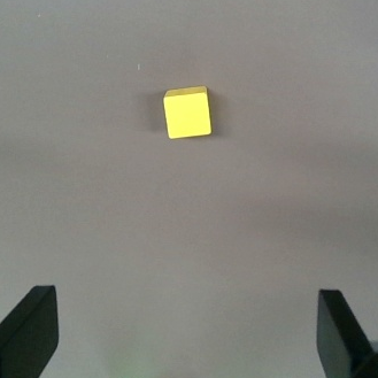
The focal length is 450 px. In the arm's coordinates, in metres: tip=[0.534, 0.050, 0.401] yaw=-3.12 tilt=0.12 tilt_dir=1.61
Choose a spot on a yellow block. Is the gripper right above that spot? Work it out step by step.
Yellow block: at (186, 113)
Going straight down, the gripper lands at: (207, 117)
Offset right in the picture ≈ -0.024 m
Offset up in the picture ≈ 0.006 m
Picture right, in the arm's axes = (cos(yaw), sin(yaw)) = (cos(-3.12), sin(-3.12)) = (-1.000, -0.022)
Picture up, in the arm's axes = (-sin(yaw), cos(yaw)) = (0.022, -1.000)
Move = offset right × picture right + offset up × picture up = -0.024 × (-1.000, -0.022) + 0.006 × (0.022, -1.000) = (0.024, -0.005) m
New position = tip + move = (0.534, 0.050) + (0.024, -0.005) = (0.558, 0.045) m
Distance to move = √(0.024² + (-0.005)²) = 0.025 m
Lined up (within 0.02 m)? 0.025 ≥ 0.02, so no
